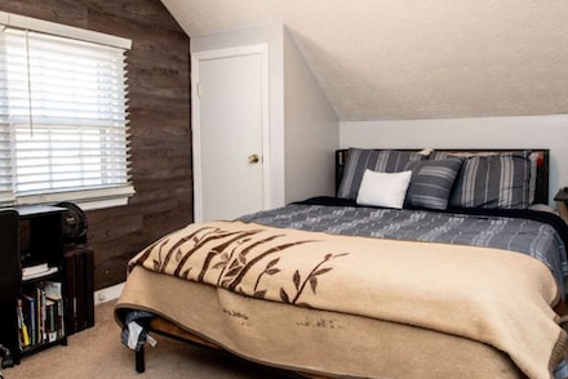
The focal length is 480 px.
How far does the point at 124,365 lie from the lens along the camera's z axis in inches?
97.3

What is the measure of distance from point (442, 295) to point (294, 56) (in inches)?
101

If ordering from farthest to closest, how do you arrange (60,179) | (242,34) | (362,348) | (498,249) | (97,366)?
(242,34) → (60,179) → (97,366) → (498,249) → (362,348)

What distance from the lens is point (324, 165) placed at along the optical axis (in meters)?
4.10

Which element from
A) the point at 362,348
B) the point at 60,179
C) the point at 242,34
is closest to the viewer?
the point at 362,348

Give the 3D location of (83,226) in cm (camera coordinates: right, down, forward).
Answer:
(-123, 22, 296)

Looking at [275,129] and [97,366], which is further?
[275,129]

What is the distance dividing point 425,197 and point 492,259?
1443mm

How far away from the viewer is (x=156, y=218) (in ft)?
12.3

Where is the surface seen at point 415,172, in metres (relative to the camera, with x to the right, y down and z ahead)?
(0.92, -0.12, 3.38)

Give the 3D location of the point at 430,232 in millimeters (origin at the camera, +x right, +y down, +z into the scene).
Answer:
(728, 214, 2393)

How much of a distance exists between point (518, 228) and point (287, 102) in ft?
6.01

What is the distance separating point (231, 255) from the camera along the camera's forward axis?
2.02 m

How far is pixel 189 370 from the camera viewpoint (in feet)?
7.86

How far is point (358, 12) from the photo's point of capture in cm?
318

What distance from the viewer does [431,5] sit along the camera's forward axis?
2960 mm

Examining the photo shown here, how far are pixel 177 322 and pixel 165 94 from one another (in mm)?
2143

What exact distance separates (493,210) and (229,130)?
2016 millimetres

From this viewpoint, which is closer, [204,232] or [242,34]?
[204,232]

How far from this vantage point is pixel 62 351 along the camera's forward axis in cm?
266

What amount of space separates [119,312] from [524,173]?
8.64ft

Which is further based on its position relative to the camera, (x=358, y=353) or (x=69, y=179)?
(x=69, y=179)

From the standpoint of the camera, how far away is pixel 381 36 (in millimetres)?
3302
